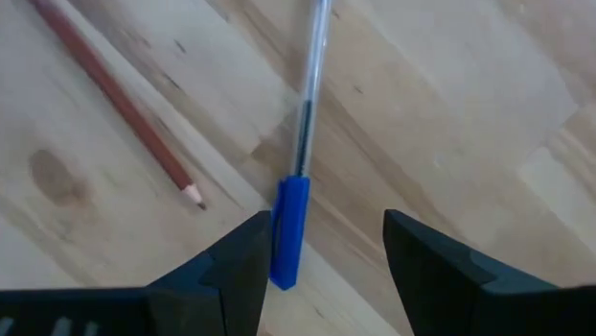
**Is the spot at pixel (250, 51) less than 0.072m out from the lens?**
No

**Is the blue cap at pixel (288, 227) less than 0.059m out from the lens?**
No

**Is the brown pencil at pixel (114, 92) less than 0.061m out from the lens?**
No

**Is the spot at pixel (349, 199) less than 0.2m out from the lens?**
Yes

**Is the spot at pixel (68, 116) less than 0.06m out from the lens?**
No

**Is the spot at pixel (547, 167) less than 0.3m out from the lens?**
Yes

